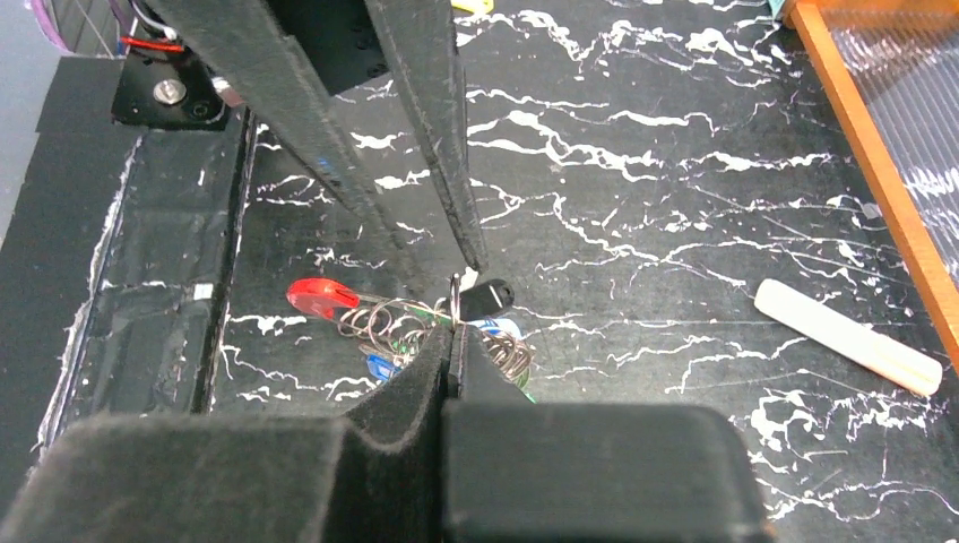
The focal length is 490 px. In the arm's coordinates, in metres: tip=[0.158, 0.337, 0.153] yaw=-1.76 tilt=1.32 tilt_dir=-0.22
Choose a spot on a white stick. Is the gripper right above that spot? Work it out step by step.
White stick: at (861, 344)
Spot straight below the gripper: (435, 413)
Error right in the picture ≈ 0.264 m
Error up in the picture ≈ 0.040 m
Picture right, in the arm's axes = (cos(yaw), sin(yaw)) = (cos(-1.76), sin(-1.76)) = (-0.188, -0.982)
Picture up, in the arm's axes = (-sin(yaw), cos(yaw)) = (0.982, -0.188)
Move = error right * picture right + error up * picture up = 0.264 * (-0.188, -0.982) + 0.040 * (0.982, -0.188) = (-0.010, -0.267) m
New position = tip + move = (0.158, 0.337) + (-0.010, -0.267) = (0.148, 0.070) m
Distance to move = sqrt((-0.010)^2 + (-0.267)^2) = 0.267 m
Lined up (within 0.02 m)? 0.267 >= 0.02, so no
